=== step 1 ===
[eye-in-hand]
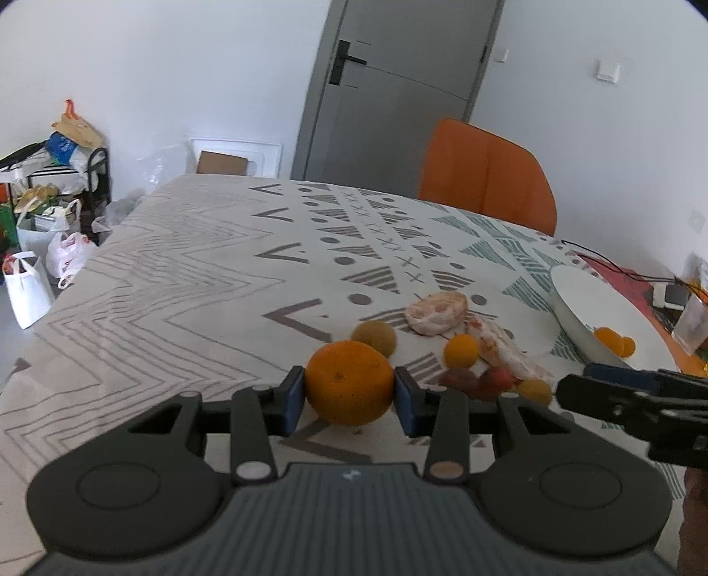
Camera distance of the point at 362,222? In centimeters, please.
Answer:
37.5
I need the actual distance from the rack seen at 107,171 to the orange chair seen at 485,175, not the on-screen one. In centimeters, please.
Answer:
170.3
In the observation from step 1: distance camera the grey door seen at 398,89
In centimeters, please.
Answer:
140.3
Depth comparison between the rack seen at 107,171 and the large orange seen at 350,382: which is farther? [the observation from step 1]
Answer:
rack
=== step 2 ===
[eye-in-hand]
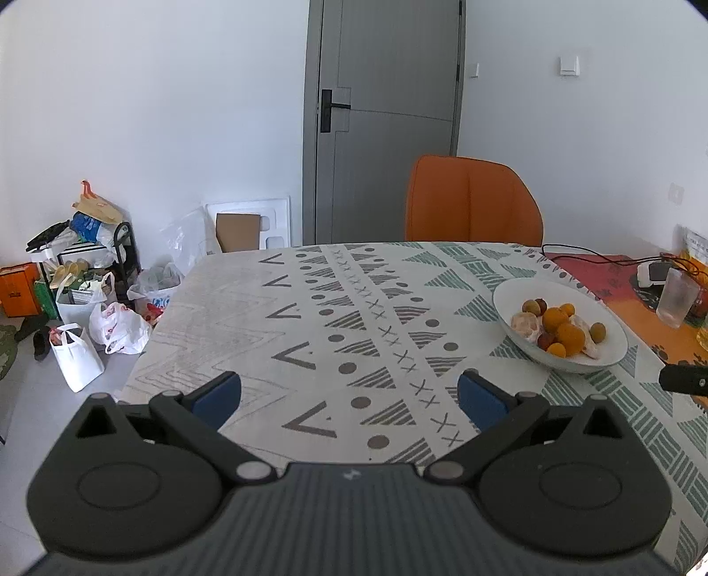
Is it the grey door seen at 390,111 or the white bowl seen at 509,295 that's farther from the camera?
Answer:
grey door
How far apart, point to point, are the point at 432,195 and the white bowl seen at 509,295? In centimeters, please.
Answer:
49.4
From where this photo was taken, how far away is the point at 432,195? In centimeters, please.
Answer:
83.7
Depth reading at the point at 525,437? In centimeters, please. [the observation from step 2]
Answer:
7.2
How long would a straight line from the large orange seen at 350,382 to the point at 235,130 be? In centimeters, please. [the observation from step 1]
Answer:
159.6
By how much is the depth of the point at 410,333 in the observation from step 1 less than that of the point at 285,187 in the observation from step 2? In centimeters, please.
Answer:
142.6
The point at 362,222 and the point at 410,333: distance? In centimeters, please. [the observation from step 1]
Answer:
18.3
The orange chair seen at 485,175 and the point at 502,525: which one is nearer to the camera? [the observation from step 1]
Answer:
point at 502,525
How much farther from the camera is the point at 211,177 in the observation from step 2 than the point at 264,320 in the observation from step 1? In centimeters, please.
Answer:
133.1
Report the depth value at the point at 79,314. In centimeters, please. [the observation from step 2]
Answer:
115.9
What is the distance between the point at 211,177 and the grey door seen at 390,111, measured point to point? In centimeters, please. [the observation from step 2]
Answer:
101.0
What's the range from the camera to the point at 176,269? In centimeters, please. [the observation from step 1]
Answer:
22.5
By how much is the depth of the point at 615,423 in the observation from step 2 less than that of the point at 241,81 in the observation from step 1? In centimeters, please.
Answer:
117.0
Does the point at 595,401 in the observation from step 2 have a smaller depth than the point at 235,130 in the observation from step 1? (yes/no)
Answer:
yes
